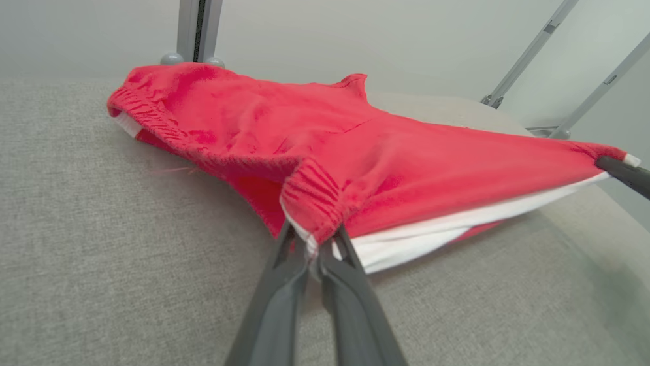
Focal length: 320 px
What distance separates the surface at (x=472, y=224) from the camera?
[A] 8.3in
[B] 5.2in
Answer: A
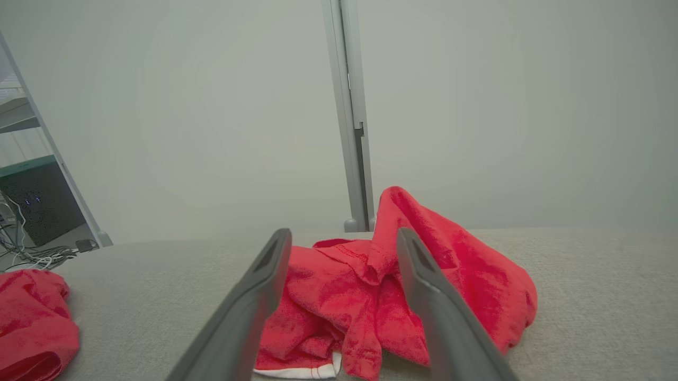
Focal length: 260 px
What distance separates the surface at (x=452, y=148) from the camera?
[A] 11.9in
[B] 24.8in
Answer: B
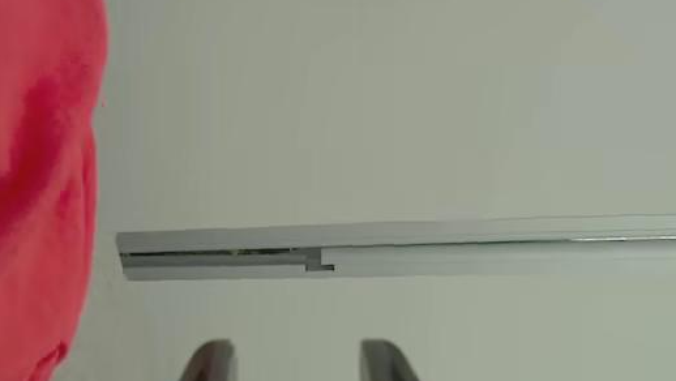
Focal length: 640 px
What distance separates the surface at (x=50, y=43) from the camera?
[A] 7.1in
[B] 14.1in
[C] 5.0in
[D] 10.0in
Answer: C
